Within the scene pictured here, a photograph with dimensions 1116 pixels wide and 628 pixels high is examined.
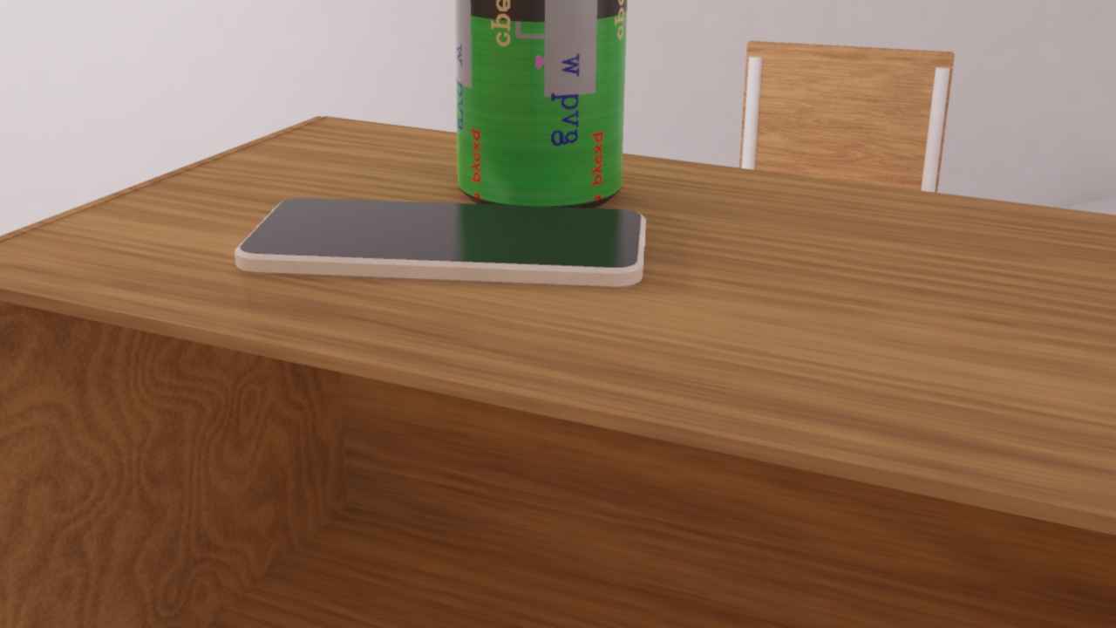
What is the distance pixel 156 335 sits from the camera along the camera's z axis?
0.62 metres

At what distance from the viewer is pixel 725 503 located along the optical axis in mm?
699

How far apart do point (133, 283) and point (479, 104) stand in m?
0.16

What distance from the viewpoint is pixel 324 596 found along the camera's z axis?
722 mm

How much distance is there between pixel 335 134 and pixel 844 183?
26.3 centimetres

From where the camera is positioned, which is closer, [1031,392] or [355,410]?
[1031,392]

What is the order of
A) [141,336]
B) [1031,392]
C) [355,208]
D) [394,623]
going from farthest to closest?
1. [394,623]
2. [141,336]
3. [355,208]
4. [1031,392]

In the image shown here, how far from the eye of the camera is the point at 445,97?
316.1 centimetres

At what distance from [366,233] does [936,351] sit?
0.721ft

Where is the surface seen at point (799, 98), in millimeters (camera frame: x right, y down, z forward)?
(508, -453, 2763)

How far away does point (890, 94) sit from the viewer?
8.906 ft

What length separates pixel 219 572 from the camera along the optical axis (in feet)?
2.29

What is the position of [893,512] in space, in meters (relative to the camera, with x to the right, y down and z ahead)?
(0.169, 0.100, 0.661)

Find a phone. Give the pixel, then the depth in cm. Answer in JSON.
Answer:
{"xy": [448, 242], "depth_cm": 50.3}

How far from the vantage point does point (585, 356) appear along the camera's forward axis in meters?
0.43

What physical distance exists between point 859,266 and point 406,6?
2.66 m

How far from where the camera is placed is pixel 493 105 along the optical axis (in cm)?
54.7

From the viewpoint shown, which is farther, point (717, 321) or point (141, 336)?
point (141, 336)
